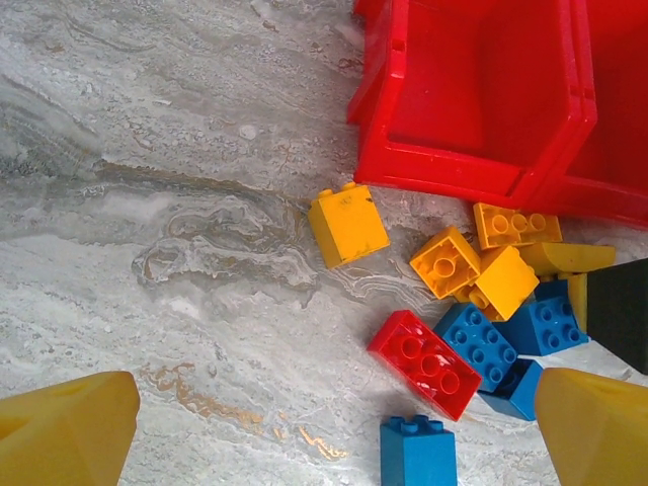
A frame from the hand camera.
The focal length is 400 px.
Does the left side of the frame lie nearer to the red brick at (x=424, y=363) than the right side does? no
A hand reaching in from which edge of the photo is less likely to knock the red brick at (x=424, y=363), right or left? left
